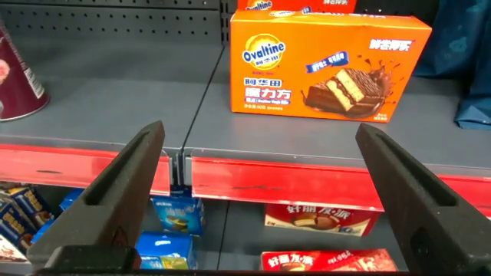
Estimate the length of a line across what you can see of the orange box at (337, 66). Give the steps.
Actual span ≈ 17.3 cm
Endpoints: (231, 61), (412, 70)
Apparent span = √((412 − 231)² + (70 − 61)²) = 181 px
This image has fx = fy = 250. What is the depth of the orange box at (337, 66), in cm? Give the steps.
Depth = focal length × actual span ÷ apparent span = 250 × 17.3 ÷ 181 = 23.9 cm
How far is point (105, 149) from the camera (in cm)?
25.2
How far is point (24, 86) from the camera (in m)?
0.275
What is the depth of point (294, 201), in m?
0.248
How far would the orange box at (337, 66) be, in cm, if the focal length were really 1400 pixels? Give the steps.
Depth = focal length × actual span ÷ apparent span = 1400 × 17.3 ÷ 181 = 133.8 cm
